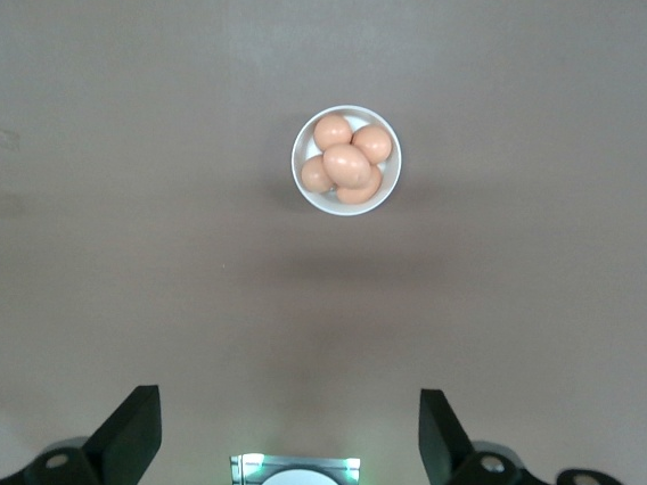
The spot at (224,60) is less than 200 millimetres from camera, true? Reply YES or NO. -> NO.
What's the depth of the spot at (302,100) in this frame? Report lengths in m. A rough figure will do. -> About 0.50 metres.
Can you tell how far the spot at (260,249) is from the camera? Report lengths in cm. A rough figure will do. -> About 56 centimetres.
